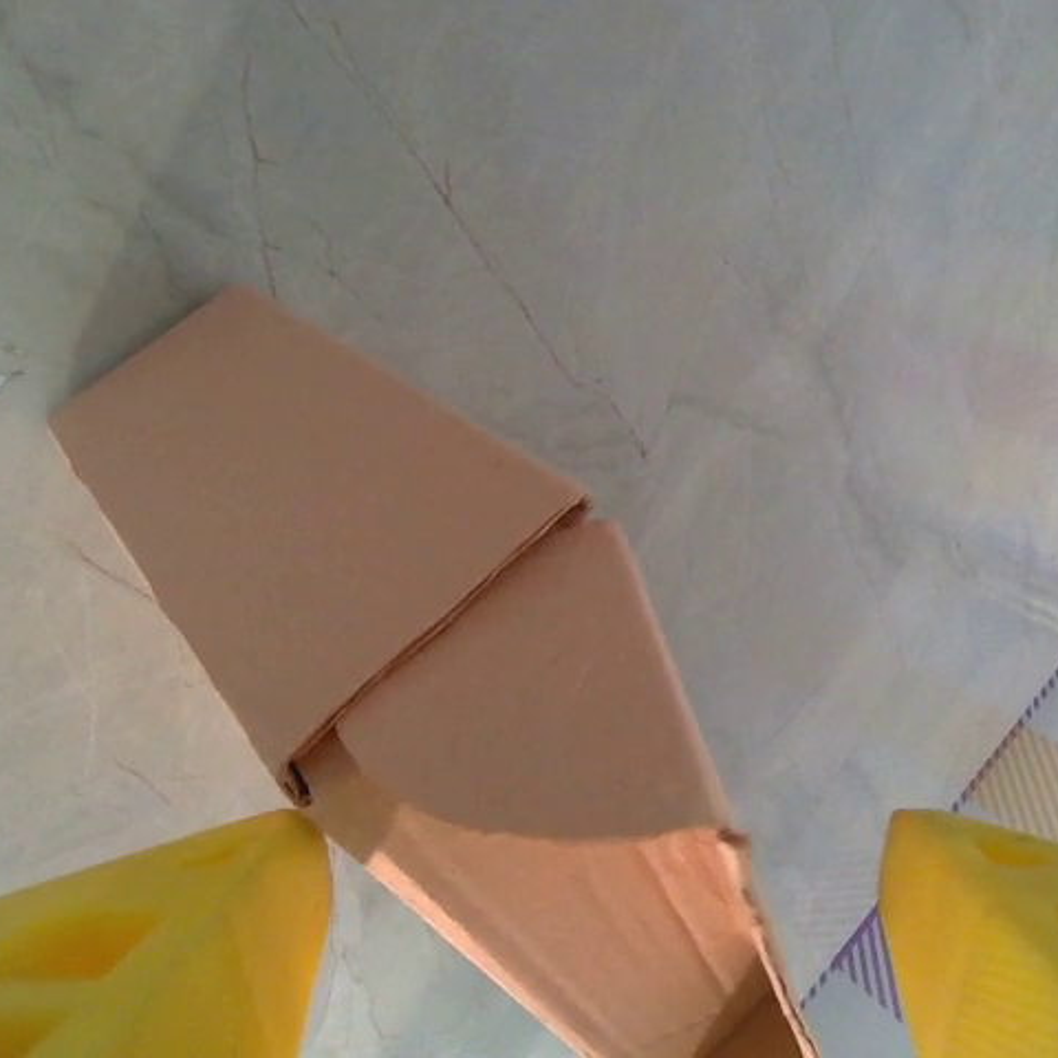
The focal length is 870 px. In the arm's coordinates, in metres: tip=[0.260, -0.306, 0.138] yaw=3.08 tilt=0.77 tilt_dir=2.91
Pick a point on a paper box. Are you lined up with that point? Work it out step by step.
Paper box: pixel (402, 600)
Spot straight below the gripper: (174, 481)
Offset right in the image ~ -0.002 m
Offset up in the image ~ 0.018 m, after correcting for the viewing angle (in raw pixels, the point is below the landing spot)
Image right, in the arm's axes = (cos(yaw), sin(yaw)) = (cos(3.08), sin(3.08)) = (-0.998, 0.062)
Image up, in the arm's axes = (-sin(yaw), cos(yaw)) = (-0.062, -0.998)
Move = offset right * image right + offset up * image up = -0.002 * (-0.998, 0.062) + 0.018 * (-0.062, -0.998) = (0.001, -0.018) m
Goal = tip + move = (0.260, -0.306) + (0.001, -0.018) = (0.261, -0.324) m
Distance to move = sqrt(0.001**2 + (-0.018)**2) = 0.018 m
Lined up (within 0.02 m)? 0.018 < 0.02, so yes
